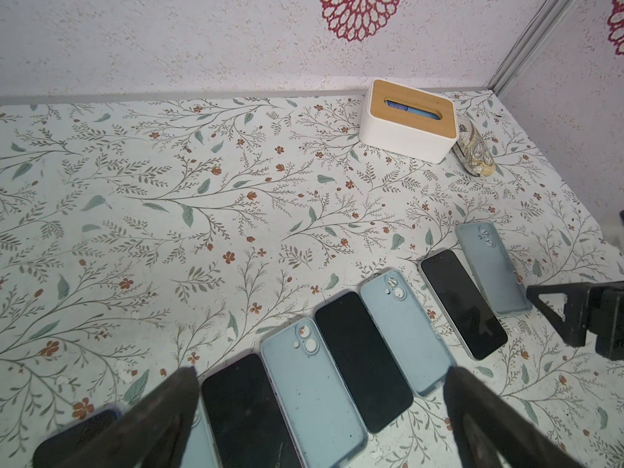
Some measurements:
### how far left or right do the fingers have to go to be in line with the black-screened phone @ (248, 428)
About 7.6 cm left, I think.

